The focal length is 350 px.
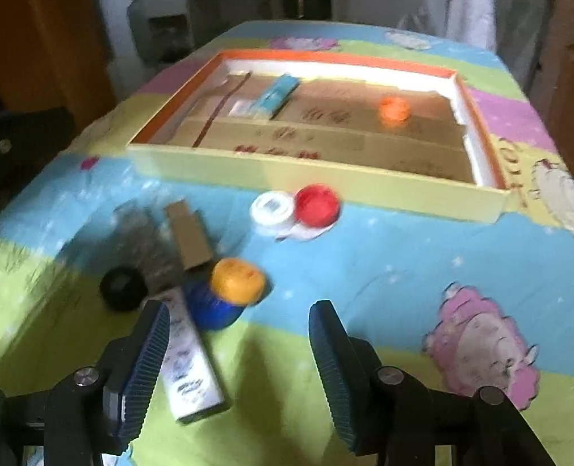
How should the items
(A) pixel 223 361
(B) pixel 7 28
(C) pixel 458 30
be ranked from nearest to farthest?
(A) pixel 223 361, (B) pixel 7 28, (C) pixel 458 30

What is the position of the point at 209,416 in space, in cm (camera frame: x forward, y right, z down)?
(15.3, -3.5, 9.1)

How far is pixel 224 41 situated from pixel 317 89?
0.289 meters

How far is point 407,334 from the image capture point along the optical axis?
7.17 inches

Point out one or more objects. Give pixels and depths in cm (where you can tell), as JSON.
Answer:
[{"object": "printed label", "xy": [194, 380], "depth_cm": 15.6}, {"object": "black ring-shaped disc", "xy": [122, 287]}, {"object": "orange lid", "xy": [227, 292], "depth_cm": 18.5}, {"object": "flat brown cardboard box", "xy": [189, 235], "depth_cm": 21.6}, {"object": "red round cap", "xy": [318, 204], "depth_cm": 24.0}, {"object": "table", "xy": [390, 282], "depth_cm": 20.5}]

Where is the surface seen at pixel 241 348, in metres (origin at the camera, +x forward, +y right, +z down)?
(0.180, -0.023, 0.062)

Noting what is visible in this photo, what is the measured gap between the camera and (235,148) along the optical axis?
0.301 m

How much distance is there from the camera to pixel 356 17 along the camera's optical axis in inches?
71.14

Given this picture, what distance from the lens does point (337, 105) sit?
342 mm

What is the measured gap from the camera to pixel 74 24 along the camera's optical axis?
0.938ft

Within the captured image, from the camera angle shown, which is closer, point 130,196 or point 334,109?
point 130,196

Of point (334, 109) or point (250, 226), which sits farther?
point (334, 109)

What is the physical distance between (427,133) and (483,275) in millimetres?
158

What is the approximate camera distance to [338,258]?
8.62 inches

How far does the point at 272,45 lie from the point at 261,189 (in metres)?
0.372

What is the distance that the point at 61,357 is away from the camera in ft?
0.554

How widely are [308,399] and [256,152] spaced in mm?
208

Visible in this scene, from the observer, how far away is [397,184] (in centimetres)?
22.8
